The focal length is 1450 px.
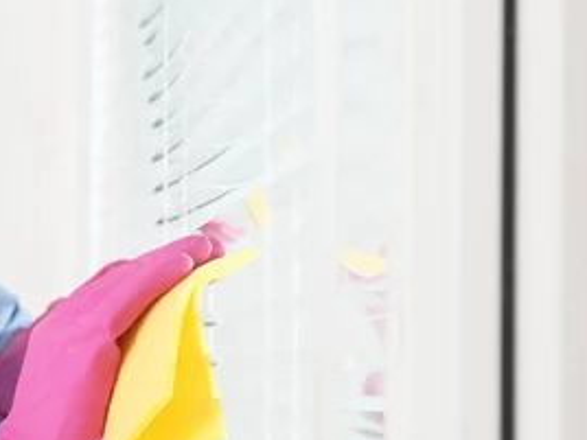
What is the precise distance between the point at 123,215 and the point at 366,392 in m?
0.86

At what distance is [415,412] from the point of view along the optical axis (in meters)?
0.60

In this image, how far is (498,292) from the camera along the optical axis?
1.83 ft

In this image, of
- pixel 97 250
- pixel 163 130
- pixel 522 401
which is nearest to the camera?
pixel 522 401

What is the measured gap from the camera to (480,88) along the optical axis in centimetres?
56

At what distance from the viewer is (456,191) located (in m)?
0.56

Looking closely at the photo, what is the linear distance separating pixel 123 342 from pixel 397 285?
249mm

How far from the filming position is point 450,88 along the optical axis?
57 cm

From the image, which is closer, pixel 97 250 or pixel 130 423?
pixel 130 423

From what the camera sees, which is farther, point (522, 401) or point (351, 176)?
point (351, 176)

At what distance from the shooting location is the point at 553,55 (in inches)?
20.9

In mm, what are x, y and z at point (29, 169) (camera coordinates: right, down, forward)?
(-343, -66, 1864)

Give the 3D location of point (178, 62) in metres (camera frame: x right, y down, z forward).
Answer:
(-0.10, -0.14, 1.30)

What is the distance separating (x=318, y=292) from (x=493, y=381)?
0.25 metres

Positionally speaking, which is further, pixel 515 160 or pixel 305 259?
pixel 305 259

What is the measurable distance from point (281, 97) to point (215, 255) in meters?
0.14

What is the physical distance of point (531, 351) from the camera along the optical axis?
55cm

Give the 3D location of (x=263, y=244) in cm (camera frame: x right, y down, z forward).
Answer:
(-2, 2, 93)

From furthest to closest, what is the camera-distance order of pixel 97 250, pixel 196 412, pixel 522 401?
pixel 97 250 > pixel 196 412 > pixel 522 401

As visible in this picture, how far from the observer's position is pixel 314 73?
0.81 meters

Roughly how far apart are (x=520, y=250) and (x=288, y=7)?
1.22ft

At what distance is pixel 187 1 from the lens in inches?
50.0

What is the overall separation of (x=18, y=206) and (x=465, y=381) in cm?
137
